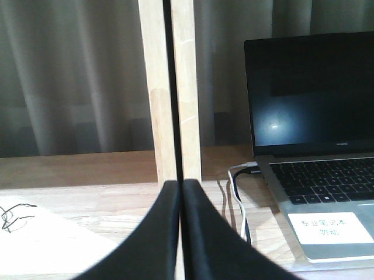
which nearer the white printed sticker at x=328, y=228 vs the spot at pixel x=102, y=11: The white printed sticker at x=328, y=228
depth at the open silver-grey laptop at x=315, y=181: 426 millimeters
depth to the spot at pixel x=219, y=269: 61 millimeters
the spot at pixel x=124, y=128 or the spot at pixel x=189, y=144 in front: The spot at pixel x=189, y=144
